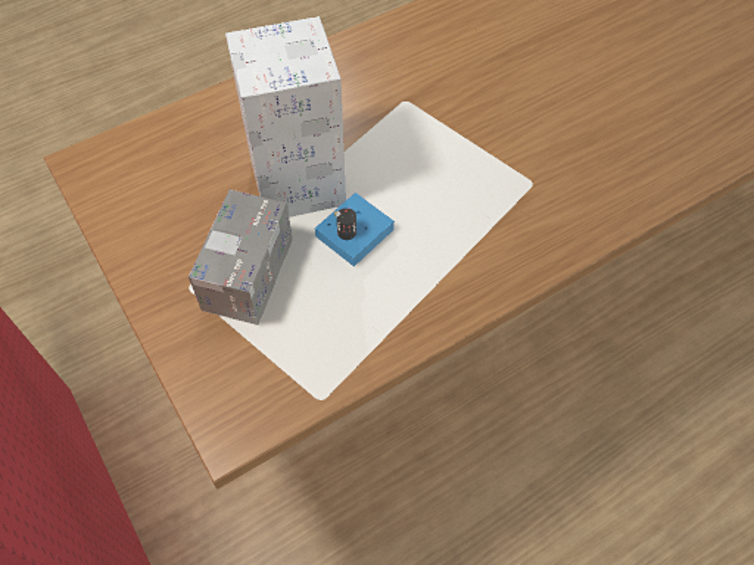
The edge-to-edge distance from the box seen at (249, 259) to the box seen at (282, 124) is 2 centimetres.
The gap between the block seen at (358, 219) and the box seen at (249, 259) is 3 centimetres.
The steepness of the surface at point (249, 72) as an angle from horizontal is 0 deg.
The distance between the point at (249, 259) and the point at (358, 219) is 18 centimetres.
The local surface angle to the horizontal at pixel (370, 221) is 0 deg.
